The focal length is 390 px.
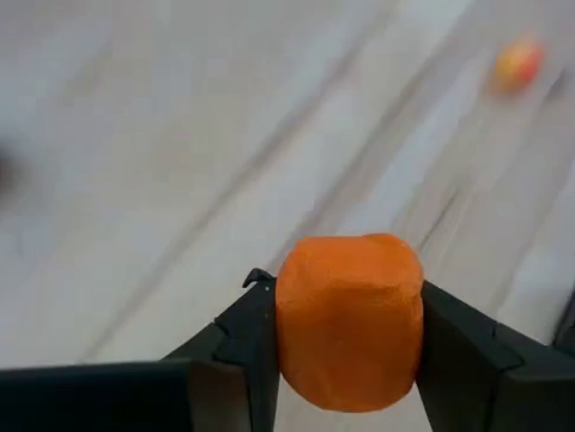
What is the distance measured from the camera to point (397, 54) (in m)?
0.28

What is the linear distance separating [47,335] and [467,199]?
260mm

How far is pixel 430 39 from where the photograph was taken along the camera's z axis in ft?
0.94

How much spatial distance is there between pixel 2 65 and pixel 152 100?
80 mm

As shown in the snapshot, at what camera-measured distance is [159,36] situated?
0.799ft

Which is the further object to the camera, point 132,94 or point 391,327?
point 132,94

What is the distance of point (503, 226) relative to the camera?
0.856ft

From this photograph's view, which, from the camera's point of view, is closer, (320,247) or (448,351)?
(448,351)

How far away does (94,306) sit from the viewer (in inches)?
7.95

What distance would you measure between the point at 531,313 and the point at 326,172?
0.549ft

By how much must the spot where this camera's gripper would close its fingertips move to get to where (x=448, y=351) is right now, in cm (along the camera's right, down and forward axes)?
(1.6, 0.6, -3.5)

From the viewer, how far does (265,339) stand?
0.07 m

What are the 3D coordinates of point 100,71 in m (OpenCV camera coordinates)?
(-0.109, -0.084, 0.231)

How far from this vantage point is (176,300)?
210 mm

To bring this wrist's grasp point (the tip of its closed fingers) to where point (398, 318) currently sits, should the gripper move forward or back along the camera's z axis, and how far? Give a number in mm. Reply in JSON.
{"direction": "back", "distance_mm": 27}

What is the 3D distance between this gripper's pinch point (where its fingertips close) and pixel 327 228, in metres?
0.13

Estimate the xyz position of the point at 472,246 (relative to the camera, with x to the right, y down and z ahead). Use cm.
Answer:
(12.4, 2.0, 25.2)

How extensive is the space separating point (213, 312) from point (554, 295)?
0.749ft

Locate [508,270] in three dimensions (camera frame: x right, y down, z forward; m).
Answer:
(0.150, 0.037, 0.254)

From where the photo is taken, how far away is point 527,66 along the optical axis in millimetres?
271

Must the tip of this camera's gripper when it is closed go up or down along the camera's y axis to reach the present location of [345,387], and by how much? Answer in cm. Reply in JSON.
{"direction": "down", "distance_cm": 1.8}

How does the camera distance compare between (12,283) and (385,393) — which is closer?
(385,393)

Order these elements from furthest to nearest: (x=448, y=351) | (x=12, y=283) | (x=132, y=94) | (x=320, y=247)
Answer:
(x=132, y=94), (x=12, y=283), (x=320, y=247), (x=448, y=351)

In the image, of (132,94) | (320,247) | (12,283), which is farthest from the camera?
(132,94)

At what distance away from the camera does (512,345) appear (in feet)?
0.21

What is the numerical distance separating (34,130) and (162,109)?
68mm
